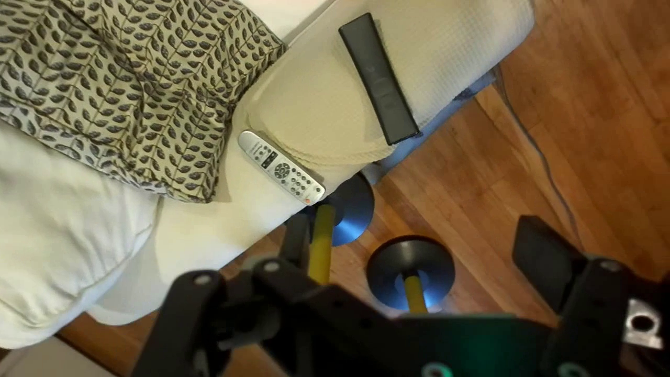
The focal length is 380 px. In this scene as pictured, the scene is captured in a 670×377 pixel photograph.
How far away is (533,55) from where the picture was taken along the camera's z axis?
1.169 metres

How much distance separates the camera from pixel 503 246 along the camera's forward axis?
57.48 inches

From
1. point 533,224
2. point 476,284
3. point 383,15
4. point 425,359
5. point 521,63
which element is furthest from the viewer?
point 476,284

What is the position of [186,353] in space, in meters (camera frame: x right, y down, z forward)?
(-0.032, 0.035, 0.082)

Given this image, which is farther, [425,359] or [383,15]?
[383,15]

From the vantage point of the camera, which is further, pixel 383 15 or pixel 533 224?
pixel 383 15

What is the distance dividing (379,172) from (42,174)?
94.5cm

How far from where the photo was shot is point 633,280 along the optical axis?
11.1 cm

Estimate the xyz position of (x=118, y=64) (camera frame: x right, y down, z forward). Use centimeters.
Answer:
(-35.0, -20.0, 61.3)

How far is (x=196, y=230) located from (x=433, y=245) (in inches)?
37.42

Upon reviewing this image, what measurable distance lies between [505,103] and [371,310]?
1294 mm

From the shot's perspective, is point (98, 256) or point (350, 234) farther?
point (350, 234)

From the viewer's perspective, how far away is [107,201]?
63.6 cm

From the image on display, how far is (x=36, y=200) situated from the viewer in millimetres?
561

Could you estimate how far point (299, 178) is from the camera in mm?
633

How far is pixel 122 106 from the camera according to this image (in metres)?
0.607

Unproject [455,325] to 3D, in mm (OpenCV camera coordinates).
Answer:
(28, 33, 93)

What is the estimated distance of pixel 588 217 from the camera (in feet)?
4.609

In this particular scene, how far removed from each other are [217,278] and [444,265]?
1.431 metres

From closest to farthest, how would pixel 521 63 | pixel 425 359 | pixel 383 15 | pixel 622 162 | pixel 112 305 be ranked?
pixel 425 359 → pixel 383 15 → pixel 112 305 → pixel 521 63 → pixel 622 162

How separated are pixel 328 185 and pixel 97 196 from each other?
1.245 feet

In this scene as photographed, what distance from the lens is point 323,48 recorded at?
63.0cm

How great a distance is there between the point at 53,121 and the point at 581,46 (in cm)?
133.5
